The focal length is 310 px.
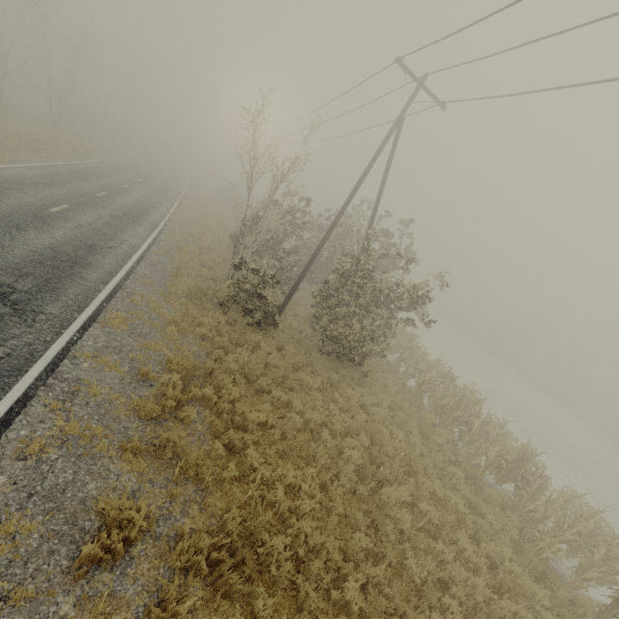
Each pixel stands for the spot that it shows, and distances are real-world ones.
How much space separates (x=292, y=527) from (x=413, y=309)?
9.18 meters

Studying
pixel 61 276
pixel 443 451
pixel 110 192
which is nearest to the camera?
pixel 61 276

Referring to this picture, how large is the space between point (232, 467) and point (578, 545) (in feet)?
38.6

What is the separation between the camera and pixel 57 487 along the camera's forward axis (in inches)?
189

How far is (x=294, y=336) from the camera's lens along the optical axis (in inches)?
552

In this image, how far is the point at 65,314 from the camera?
26.3 ft

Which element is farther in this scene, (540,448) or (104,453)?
(540,448)

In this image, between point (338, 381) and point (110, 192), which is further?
point (110, 192)

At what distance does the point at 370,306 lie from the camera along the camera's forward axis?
40.9 ft

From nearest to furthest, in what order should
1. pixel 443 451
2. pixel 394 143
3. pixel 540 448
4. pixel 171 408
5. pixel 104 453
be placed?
pixel 104 453, pixel 171 408, pixel 443 451, pixel 394 143, pixel 540 448

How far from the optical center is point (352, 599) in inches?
209

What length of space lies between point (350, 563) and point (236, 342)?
758 centimetres

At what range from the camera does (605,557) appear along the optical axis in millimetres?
9477

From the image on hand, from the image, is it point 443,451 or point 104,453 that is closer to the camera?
point 104,453

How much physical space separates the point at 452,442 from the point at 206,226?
22.6 metres

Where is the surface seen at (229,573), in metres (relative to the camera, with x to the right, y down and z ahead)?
(-1.21, 4.01, 4.70)

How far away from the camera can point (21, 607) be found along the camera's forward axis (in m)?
3.60

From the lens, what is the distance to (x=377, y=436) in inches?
392

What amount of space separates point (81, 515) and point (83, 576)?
0.85 metres

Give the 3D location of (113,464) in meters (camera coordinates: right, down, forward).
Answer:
(-3.49, 2.76, 5.51)

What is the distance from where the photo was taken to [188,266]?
51.9 feet
